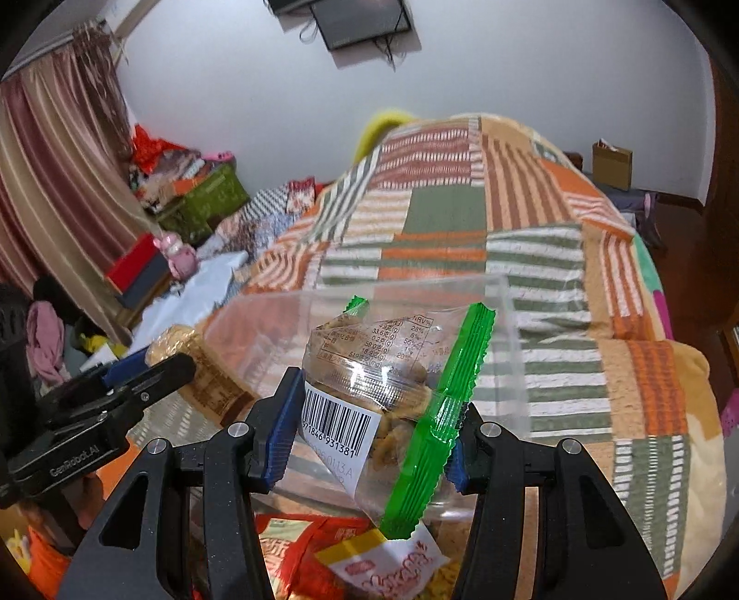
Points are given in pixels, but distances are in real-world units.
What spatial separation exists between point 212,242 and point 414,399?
3.852ft

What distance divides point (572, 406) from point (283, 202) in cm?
99.5

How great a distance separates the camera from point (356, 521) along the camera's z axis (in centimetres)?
14.8

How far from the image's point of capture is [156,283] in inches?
38.06

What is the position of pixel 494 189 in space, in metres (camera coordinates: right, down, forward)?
(0.191, -0.167, 0.353)

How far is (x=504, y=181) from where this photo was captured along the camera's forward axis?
14.08 inches

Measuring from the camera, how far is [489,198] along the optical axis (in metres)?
0.347

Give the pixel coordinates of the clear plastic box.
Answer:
(508, 351)

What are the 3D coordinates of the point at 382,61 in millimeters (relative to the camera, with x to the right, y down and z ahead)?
(100, -1144, 962)

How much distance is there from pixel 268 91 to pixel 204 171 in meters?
0.632

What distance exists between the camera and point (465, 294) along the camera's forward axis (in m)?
0.204

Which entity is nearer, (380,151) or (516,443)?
(516,443)

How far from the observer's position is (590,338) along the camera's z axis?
195 millimetres

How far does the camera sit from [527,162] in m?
0.386

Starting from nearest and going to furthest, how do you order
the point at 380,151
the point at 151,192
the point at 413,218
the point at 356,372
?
the point at 356,372 < the point at 413,218 < the point at 380,151 < the point at 151,192

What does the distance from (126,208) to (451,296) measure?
190.2cm

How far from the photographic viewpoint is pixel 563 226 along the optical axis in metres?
0.260

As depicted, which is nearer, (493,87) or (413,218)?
(413,218)
